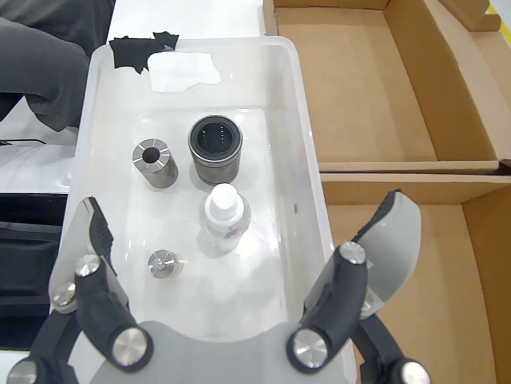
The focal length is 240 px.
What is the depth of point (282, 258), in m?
0.258
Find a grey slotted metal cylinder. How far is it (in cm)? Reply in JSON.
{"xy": [155, 163], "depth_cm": 23.9}
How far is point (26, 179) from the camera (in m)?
0.514
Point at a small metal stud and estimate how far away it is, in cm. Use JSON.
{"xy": [163, 261], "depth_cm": 21.2}
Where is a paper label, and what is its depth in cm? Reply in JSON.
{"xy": [184, 73], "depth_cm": 26.1}
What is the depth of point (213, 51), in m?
0.237
